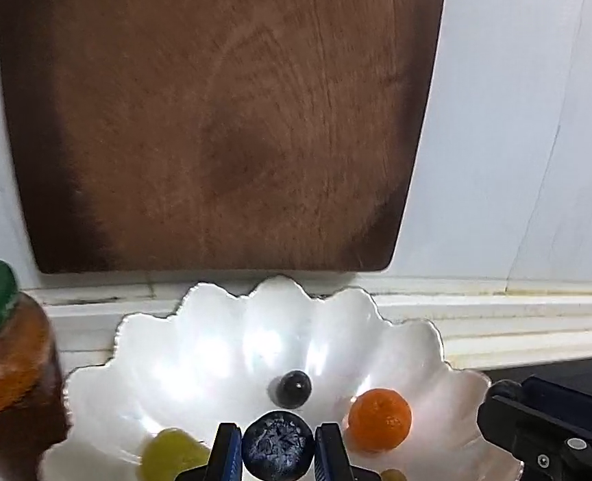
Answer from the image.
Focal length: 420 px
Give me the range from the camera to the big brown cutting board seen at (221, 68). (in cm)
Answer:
23.0 cm
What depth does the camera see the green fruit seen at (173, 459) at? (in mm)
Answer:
209 mm
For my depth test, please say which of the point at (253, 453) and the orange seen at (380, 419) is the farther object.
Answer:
the orange seen at (380, 419)
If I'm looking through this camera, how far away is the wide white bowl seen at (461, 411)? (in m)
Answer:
0.261 m
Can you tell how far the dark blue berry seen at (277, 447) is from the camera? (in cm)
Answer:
10.7 cm
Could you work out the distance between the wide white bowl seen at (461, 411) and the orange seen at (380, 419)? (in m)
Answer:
0.060 m
